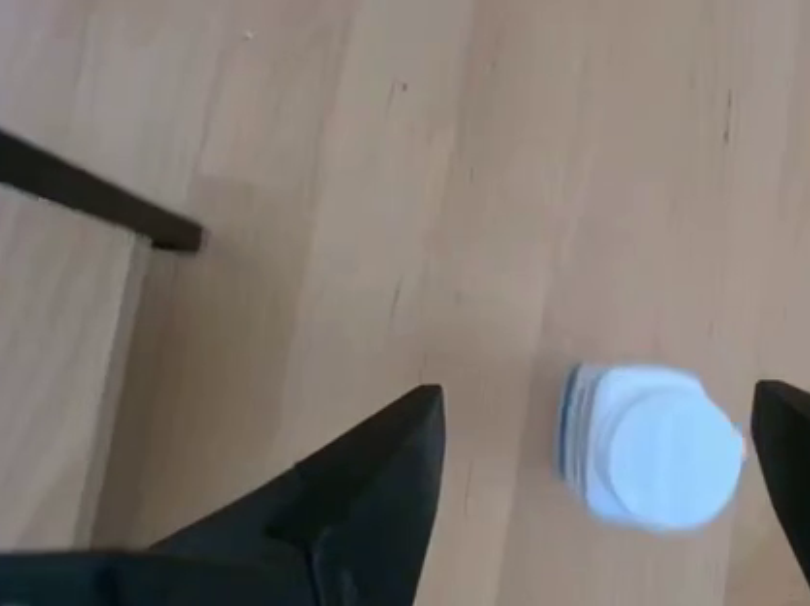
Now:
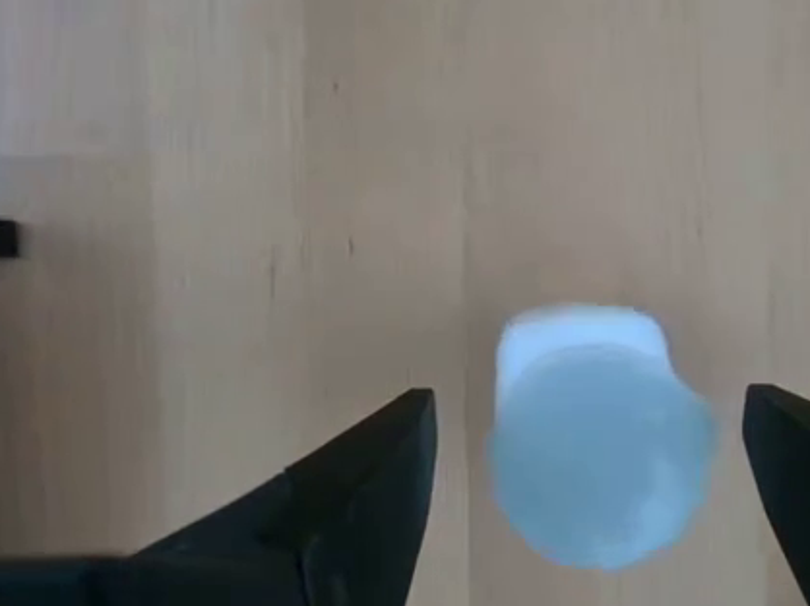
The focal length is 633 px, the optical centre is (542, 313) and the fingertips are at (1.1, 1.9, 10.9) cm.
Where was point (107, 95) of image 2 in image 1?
[295, 146]
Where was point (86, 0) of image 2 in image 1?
[295, 76]
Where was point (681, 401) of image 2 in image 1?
[713, 431]
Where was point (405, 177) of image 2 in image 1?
[511, 247]
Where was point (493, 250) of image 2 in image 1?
[566, 314]
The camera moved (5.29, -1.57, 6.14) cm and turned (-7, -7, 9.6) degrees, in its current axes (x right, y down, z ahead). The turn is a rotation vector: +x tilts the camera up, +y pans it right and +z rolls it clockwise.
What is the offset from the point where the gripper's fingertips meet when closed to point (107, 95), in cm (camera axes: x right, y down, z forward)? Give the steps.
In image 1: (295, 146)
Lens distortion: small
Corrected for the turn = (295, 146) rotated by (7, 7, -9.6) degrees = (343, 107)
Shift in x = 343 − 107 = 236 px
Pixels from centre = 343 − 542 = -199 px
Depth = (focal length × move right − pixels from centre × move ahead) ÷ shift = (633 × 5.29 − (-199) × 6.14) ÷ 236 = (3348.57 − (-1221.86)) ÷ 236 = 4570.43 ÷ 236 = 19.4 cm
Right of the camera ≈ -13.5 cm
Down from the camera ≈ -6.8 cm
Offset = (right, down, depth) − fingertips = (-13.5, -6.8, 19.4) − (1.1, 1.9, 10.9) = (-14.6, -8.7, 8.5) cm
Is that point where the fingertips would close? no
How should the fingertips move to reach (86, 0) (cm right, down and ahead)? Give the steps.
In image 1: (295, 76)
Lens distortion: small
Corrected for the turn = (295, 76) rotated by (7, 7, -9.6) degrees = (328, 36)
Shift in x = 328 − 86 = 242 px
Pixels from centre = 328 − 542 = -214 px
Depth = (focal length × move right − pixels from centre × move ahead) ÷ shift = (633 × 5.29 − (-214) × 6.14) ÷ 242 = (3348.57 − (-1313.96)) ÷ 242 = 4662.53 ÷ 242 = 19.3 cm
Right of the camera ≈ -14.1 cm
Down from the camera ≈ -9.7 cm
Offset = (right, down, depth) − fingertips = (-14.1, -9.7, 19.3) − (1.1, 1.9, 10.9) = (-15.2, -11.6, 8.4) cm
Is that point where the fingertips would close? no
